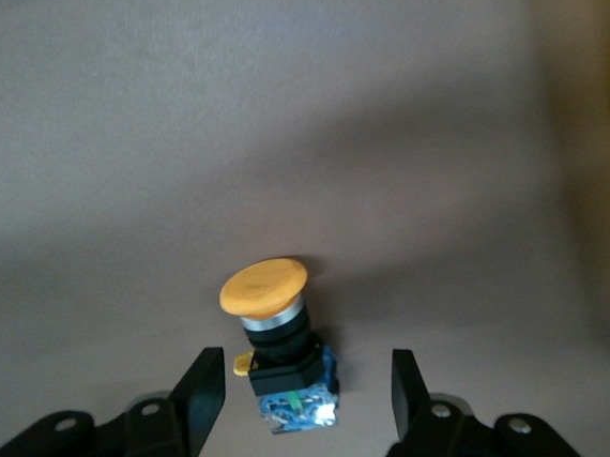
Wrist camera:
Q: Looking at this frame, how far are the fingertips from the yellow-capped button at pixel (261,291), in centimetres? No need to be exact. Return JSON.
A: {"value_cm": 4}
